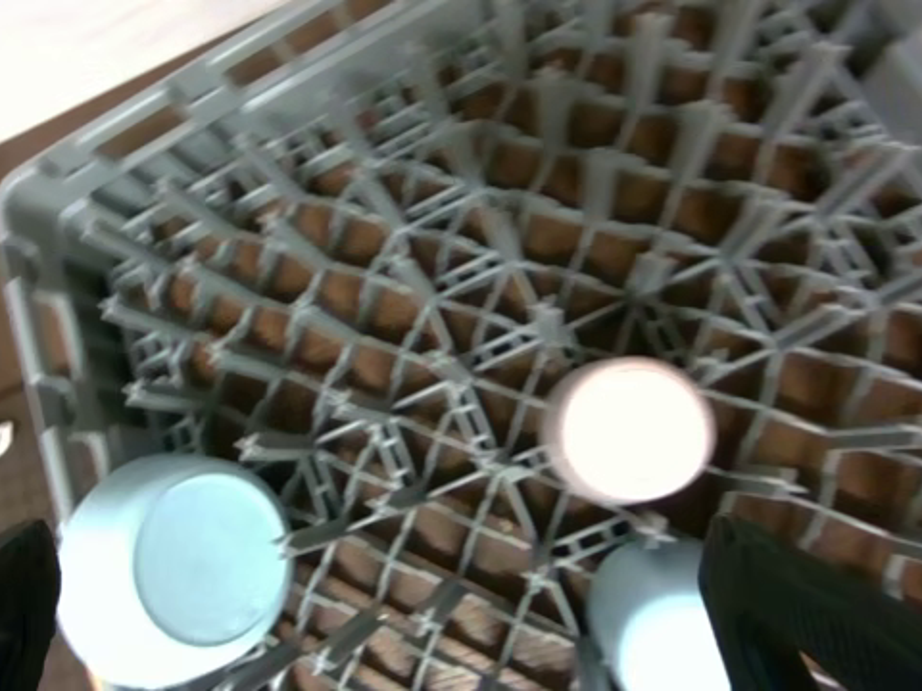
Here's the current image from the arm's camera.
the grey rack at pixel <442, 198> lateral side vs the fingertips: right
the grey rack at pixel <442, 198> depth along approach from the jaw tips: 31.9 centimeters
